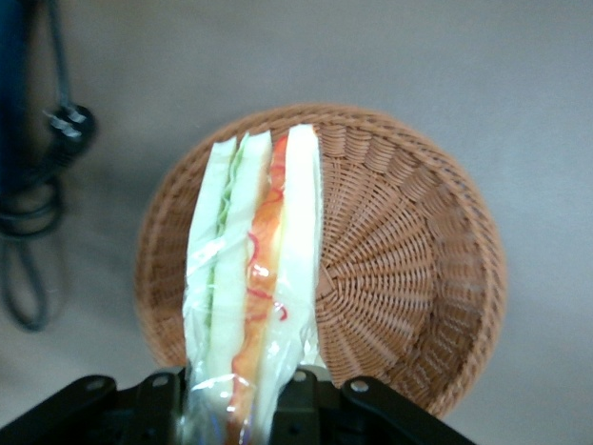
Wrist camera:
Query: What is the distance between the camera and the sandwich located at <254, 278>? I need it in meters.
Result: 0.129 meters.
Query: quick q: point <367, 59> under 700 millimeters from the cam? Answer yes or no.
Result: Yes.
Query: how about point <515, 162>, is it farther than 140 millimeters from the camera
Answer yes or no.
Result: Yes.
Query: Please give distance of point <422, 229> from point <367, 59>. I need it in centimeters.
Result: 14.9 centimeters.
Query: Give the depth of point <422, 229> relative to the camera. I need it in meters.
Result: 0.309 meters.
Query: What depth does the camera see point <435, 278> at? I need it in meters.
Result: 0.313 meters.
